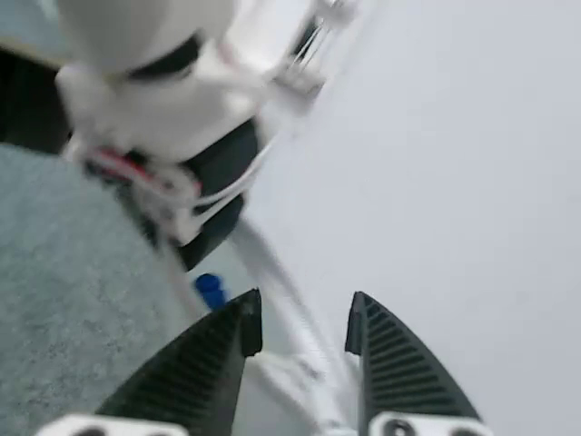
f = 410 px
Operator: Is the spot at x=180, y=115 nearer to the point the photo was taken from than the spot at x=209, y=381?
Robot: No.
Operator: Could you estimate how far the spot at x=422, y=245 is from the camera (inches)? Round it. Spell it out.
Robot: Twenty inches.
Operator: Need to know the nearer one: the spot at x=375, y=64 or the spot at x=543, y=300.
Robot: The spot at x=543, y=300.
